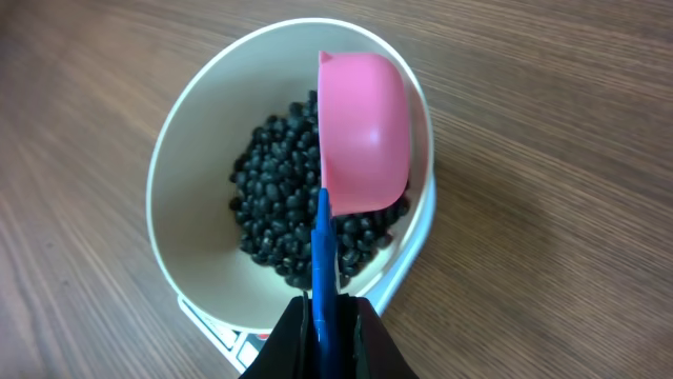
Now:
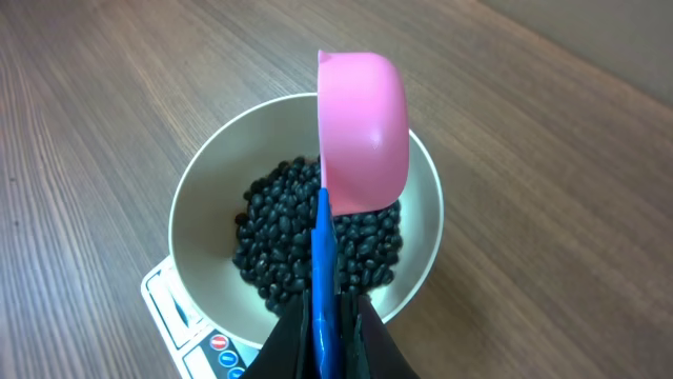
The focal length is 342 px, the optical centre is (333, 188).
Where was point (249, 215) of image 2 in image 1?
[240, 196]
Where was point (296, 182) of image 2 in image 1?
[273, 144]
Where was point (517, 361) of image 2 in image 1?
[593, 247]
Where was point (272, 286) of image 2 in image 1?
[285, 260]
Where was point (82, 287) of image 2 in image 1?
[135, 320]
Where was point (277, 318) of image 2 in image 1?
[301, 291]
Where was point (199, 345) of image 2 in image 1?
[246, 341]
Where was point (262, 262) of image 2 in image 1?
[267, 240]
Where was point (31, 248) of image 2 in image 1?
[84, 300]
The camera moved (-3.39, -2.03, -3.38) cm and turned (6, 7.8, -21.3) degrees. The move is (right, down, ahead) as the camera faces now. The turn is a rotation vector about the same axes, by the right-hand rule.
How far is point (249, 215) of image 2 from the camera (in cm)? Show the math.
In image 1: (240, 196)
Lens distortion: small
Without the rotation = (240, 196) rotated by (-6, -7.8, 21.3) degrees = (185, 187)
Disparity in x = 185 - 249 = -64 px
Pixels from centre = 185 - 333 = -148 px
Depth = (focal length * move right - pixels from centre * move ahead) / disparity = (342 * (-3.39) - (-148) * (-3.38)) / (-64) = (-1159.38 - 500.24) / (-64) = -1659.62 / (-64) = 25.9 cm
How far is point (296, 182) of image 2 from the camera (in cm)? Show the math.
In image 1: (273, 144)
Lens distortion: small
Without the rotation = (273, 144) rotated by (-6, -7.8, 21.3) degrees = (240, 151)
Disparity in x = 240 - 296 = -56 px
Pixels from centre = 240 - 333 = -93 px
Depth = (focal length * move right - pixels from centre * move ahead) / disparity = (342 * (-3.39) - (-93) * (-3.38)) / (-56) = (-1159.38 - 314.34) / (-56) = -1473.72 / (-56) = 26.3 cm
